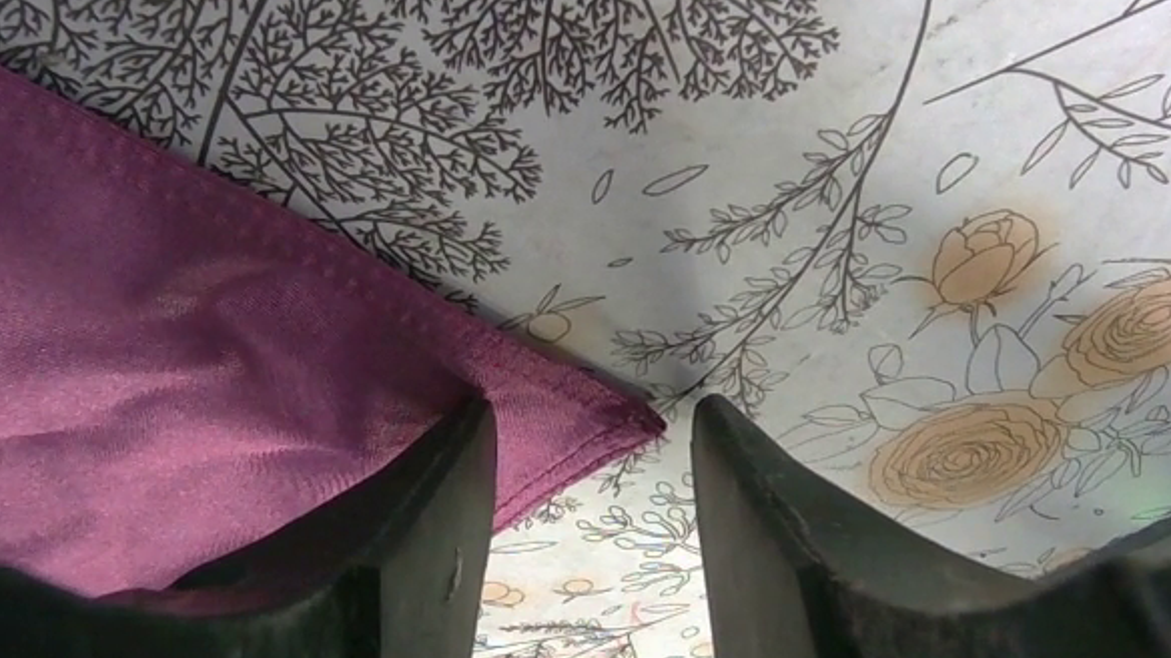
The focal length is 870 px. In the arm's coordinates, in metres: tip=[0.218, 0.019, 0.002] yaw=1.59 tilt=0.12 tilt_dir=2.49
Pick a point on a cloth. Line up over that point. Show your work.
Cloth: pixel (85, 364)
Going straight down, the gripper lands at: (593, 414)
Offset right in the image ≈ -0.078 m
Offset up in the image ≈ 0.020 m
Image right, in the arm's axes = (cos(yaw), sin(yaw)) = (cos(1.59), sin(1.59)) = (-0.019, 1.000)
Image up, in the arm's axes = (-sin(yaw), cos(yaw)) = (-1.000, -0.019)
Move = offset right · image right + offset up · image up = -0.078 · (-0.019, 1.000) + 0.020 · (-1.000, -0.019) = (-0.019, -0.078) m
Target = tip + move = (0.218, 0.019) + (-0.019, -0.078) = (0.199, -0.059) m
Distance to move = √((-0.019)² + (-0.078)²) = 0.080 m
Lined up already (within 0.02 m)? 0.080 ≥ 0.02, so no
